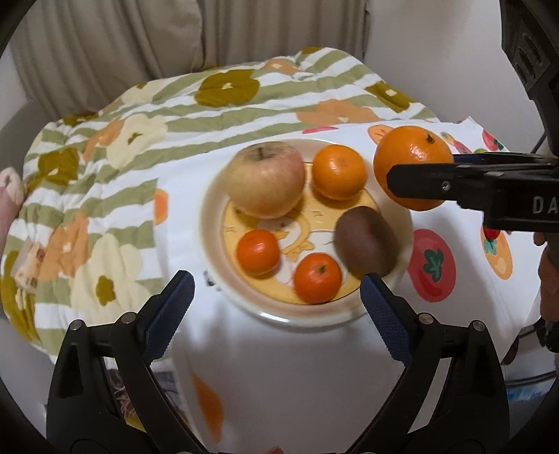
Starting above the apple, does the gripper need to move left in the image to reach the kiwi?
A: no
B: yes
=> A
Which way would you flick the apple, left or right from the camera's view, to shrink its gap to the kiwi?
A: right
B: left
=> A
